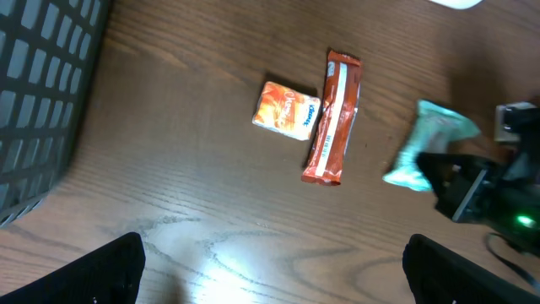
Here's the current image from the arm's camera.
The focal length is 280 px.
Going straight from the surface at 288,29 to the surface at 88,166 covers 31 centimetres.
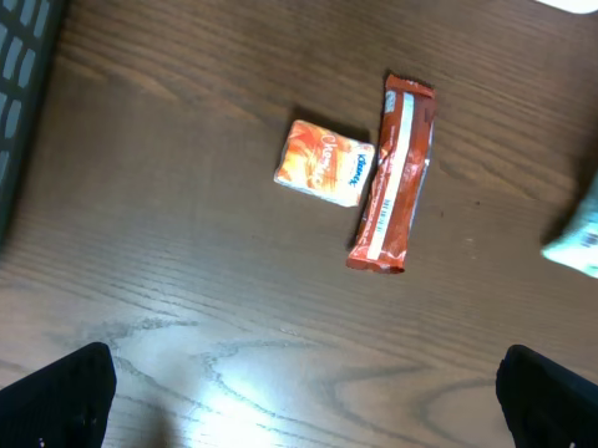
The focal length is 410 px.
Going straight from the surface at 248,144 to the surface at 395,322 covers 21 centimetres.
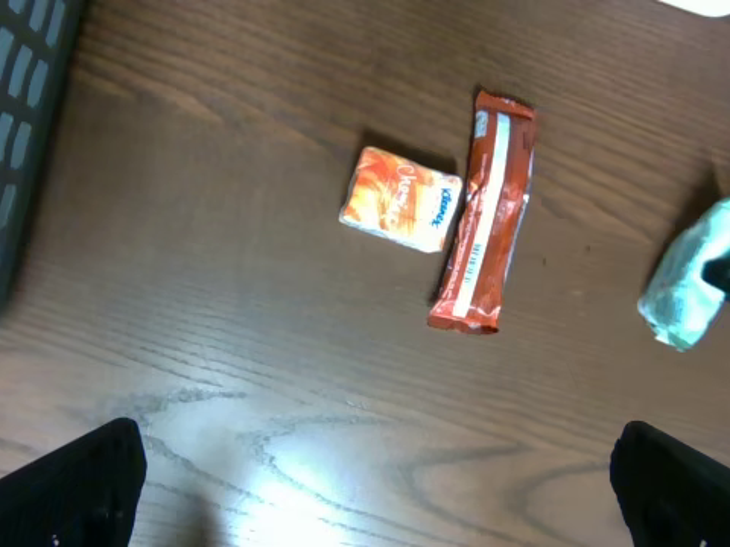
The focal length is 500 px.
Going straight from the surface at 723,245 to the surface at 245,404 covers 37 centimetres.
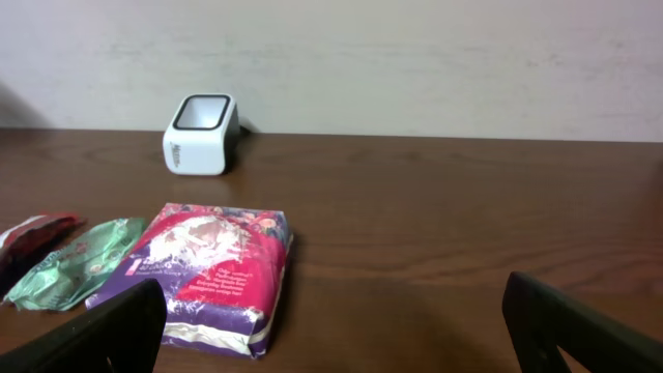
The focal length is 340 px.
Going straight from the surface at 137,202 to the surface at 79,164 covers 18 centimetres.
